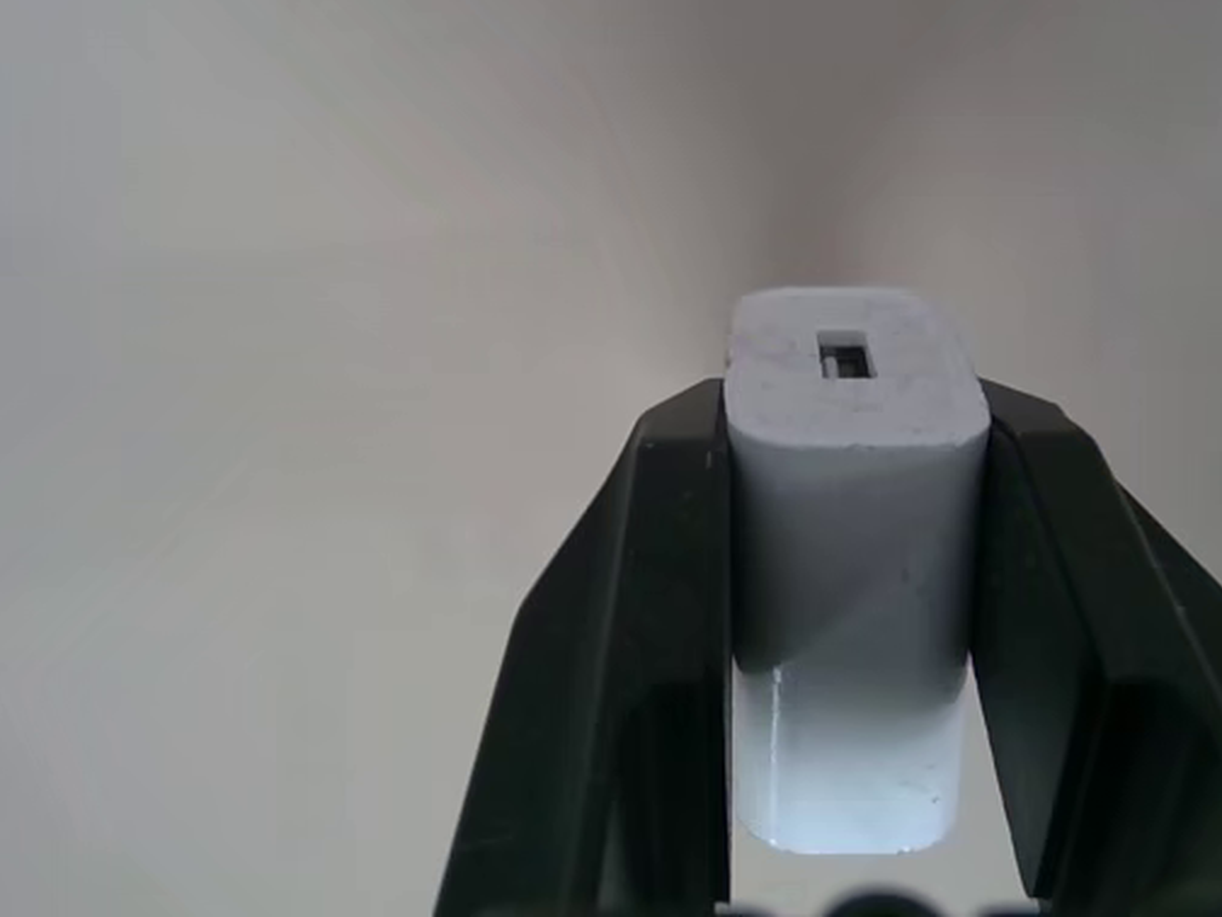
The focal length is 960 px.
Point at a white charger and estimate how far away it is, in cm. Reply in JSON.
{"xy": [857, 418], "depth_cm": 7.9}
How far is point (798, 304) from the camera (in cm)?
9.7
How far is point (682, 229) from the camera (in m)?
0.140
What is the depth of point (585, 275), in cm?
14.2
